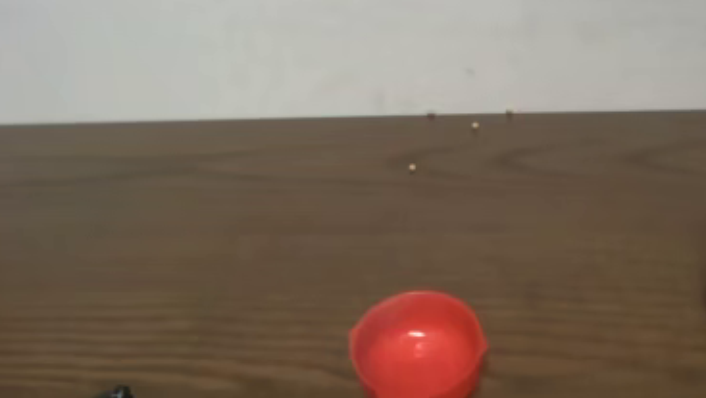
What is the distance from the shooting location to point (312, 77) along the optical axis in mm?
609

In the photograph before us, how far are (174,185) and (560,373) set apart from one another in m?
0.350

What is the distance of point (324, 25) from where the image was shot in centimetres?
58.3

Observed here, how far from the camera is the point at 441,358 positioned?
0.312 meters

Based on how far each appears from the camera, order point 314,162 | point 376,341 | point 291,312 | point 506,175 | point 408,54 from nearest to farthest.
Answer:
point 376,341, point 291,312, point 506,175, point 314,162, point 408,54

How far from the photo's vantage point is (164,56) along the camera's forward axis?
2.027ft

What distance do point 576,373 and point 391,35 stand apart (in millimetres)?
371

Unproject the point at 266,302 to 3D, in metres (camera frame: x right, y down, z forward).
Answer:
(-0.050, 0.062, 0.386)

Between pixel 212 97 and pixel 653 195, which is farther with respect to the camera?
pixel 212 97

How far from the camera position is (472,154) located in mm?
529

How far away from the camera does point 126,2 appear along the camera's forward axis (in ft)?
1.961

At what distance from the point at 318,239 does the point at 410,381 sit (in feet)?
0.508

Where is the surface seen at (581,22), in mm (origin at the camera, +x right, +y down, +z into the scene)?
(208, -161, 547)

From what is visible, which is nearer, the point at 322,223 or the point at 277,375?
the point at 277,375

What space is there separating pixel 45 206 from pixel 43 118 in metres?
0.185

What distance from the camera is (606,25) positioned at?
54.5 cm

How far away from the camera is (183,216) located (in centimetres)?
48.7

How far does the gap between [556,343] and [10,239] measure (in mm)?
385

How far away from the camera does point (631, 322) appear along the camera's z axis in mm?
332

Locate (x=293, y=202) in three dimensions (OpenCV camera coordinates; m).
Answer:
(-0.043, 0.003, 0.488)

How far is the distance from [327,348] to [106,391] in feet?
0.369

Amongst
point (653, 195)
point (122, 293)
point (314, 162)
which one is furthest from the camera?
point (314, 162)

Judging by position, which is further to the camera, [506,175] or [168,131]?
[168,131]
